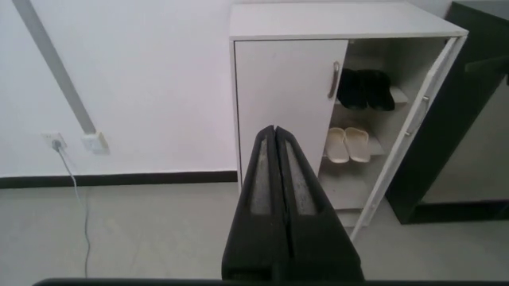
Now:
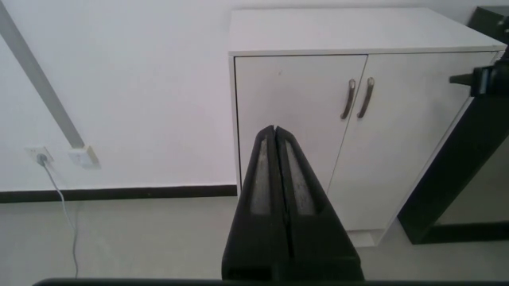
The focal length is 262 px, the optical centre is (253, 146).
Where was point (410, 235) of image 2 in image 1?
[398, 214]
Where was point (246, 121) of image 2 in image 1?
[244, 100]
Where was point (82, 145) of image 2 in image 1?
[94, 132]
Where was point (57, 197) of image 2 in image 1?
[71, 182]
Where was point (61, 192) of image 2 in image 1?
[74, 177]
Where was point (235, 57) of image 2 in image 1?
[235, 41]
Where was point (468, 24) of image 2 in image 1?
[444, 17]
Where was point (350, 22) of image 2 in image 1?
[335, 14]
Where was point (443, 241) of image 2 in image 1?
[430, 221]
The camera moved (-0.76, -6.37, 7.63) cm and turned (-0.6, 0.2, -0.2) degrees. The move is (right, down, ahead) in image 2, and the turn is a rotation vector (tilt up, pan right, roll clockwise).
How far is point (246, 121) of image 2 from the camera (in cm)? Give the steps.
In image 1: (244, 100)
Lens distortion: small
Without the rotation = (244, 100) rotated by (0.6, -0.2, 0.2) degrees = (243, 97)
Parallax in y = 97 - 121 = -24 px
Pixels from centre = 97 - 146 = -49 px
Depth = (focal length * move down - pixels from centre * move ahead) / parallax = (262 * (-6.37) - (-49) * 7.63) / (-24) = (-1668.94 - (-373.87)) / (-24) = -1295.07 / (-24) = 54.0 cm
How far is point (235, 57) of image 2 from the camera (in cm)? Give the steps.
In image 1: (235, 41)
Lens distortion: small
Without the rotation = (235, 41) rotated by (0.6, -0.2, 0.2) degrees = (234, 38)
Parallax in y = 38 - 57 = -19 px
Pixels from centre = 38 - 146 = -108 px
Depth = (focal length * move down - pixels from centre * move ahead) / parallax = (262 * (-6.37) - (-108) * 7.63) / (-19) = (-1668.94 - (-824.04)) / (-19) = -844.9 / (-19) = 44.5 cm
